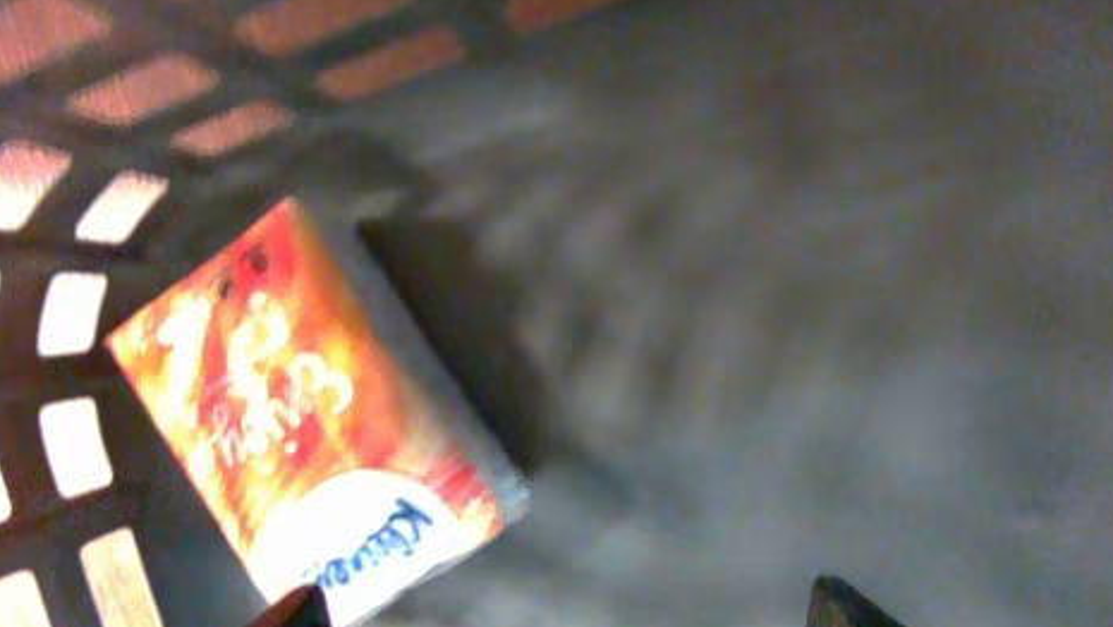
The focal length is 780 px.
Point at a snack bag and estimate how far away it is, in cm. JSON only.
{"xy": [357, 479], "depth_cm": 18.6}
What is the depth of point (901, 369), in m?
0.18
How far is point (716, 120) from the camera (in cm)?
19.0
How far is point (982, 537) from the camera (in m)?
0.18
